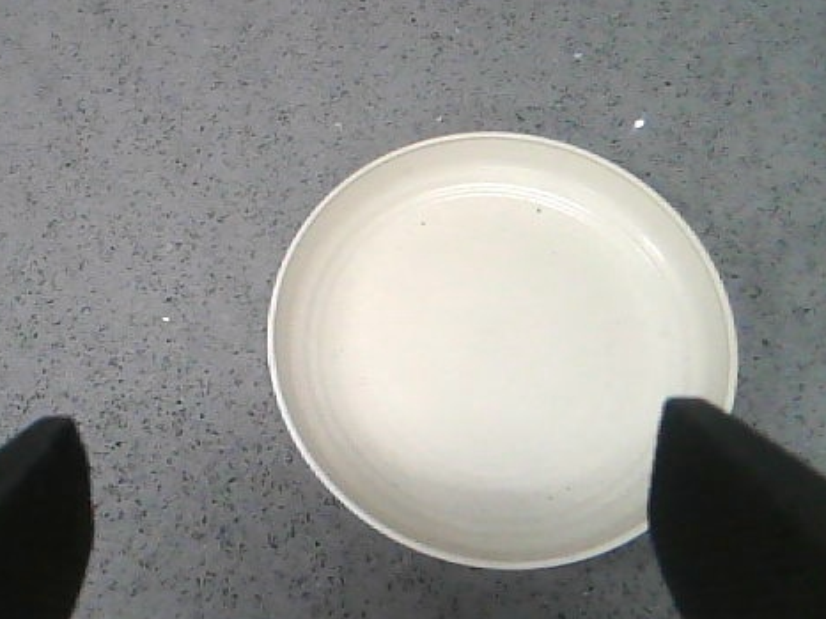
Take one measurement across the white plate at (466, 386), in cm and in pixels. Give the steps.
Actual size ~ 19.1 cm
Edge pixels: (370, 524), (620, 169)
Size in pixels = sqrt((620 - 370)**2 + (524 - 169)**2) = 434 px
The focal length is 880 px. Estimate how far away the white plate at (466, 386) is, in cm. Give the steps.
Distance = focal length * actual size / size in pixels = 880 * 19.1 / 434 = 38.7 cm
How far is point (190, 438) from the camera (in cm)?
38.2
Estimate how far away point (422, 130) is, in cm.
44.8
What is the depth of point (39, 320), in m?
0.412
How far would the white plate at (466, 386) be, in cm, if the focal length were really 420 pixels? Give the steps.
Distance = focal length * actual size / size in pixels = 420 * 19.1 / 434 = 18.5 cm
